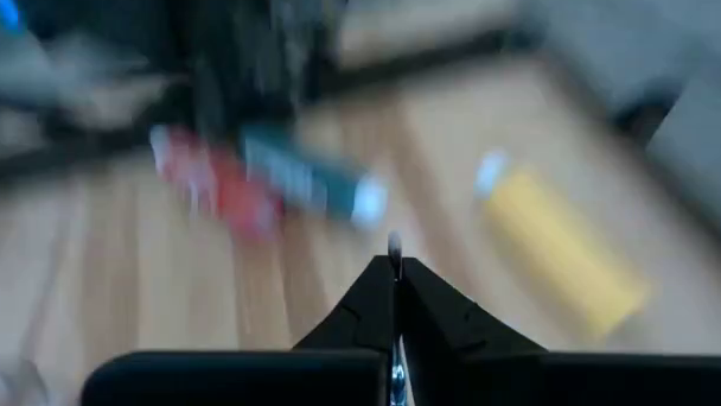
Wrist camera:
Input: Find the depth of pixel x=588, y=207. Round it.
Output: About 35 centimeters.
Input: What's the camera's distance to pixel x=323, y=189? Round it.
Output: Maybe 35 centimeters.
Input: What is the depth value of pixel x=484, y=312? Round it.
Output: I'd say 7 centimeters.
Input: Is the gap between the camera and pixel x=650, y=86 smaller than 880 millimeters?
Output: yep
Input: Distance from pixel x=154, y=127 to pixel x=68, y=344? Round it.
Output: Looks like 24 centimeters.
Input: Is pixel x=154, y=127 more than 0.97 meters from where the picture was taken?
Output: nope
